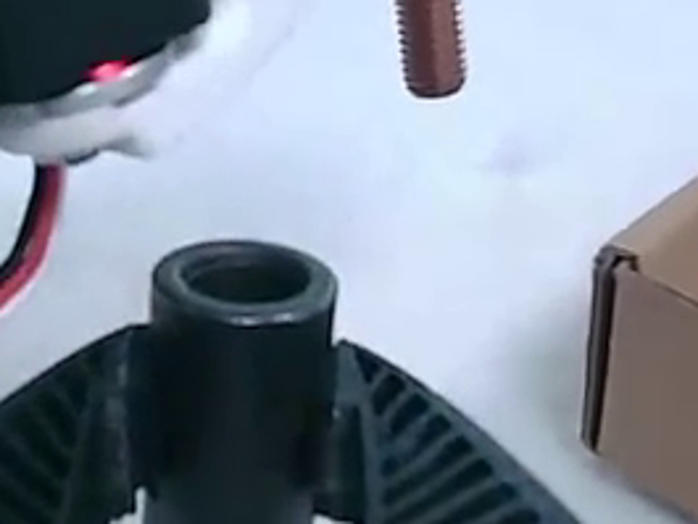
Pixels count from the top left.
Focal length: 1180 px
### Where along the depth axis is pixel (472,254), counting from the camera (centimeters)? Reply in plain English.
27.0 cm.

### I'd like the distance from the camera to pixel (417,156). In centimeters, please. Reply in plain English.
Somewhere near 30.9 cm.

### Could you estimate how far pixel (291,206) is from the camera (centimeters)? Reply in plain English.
Somewhere near 28.9 cm.

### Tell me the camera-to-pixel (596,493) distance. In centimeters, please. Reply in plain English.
The depth is 20.8 cm.

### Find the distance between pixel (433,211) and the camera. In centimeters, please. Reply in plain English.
Approximately 28.6 cm.

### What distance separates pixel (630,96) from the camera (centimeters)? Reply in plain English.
33.2 cm.

